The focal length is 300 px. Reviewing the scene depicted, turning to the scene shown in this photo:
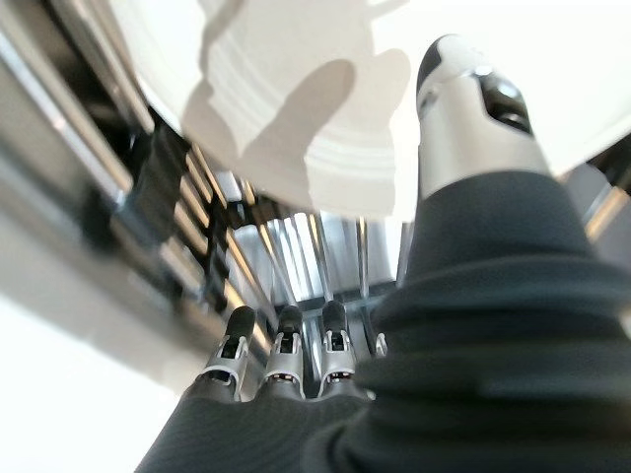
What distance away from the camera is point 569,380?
0.131 feet

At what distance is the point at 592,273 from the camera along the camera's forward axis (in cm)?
4.1

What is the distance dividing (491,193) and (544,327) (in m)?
0.022

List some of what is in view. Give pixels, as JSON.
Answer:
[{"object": "plate", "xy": [296, 88]}]

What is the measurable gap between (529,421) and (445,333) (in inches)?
0.58

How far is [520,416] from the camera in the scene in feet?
0.136

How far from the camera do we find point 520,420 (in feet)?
0.136

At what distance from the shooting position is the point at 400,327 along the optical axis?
5.2 cm

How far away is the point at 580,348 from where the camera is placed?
0.040 m

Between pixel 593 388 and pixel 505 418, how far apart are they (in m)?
0.012

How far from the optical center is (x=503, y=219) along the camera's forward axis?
0.156ft

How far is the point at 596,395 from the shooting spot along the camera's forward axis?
39mm

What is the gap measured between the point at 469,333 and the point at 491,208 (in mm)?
20

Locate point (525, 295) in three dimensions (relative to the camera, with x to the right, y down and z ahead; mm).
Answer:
(30, 7, 42)

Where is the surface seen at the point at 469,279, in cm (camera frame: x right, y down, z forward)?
(2.3, 0.5, 4.5)
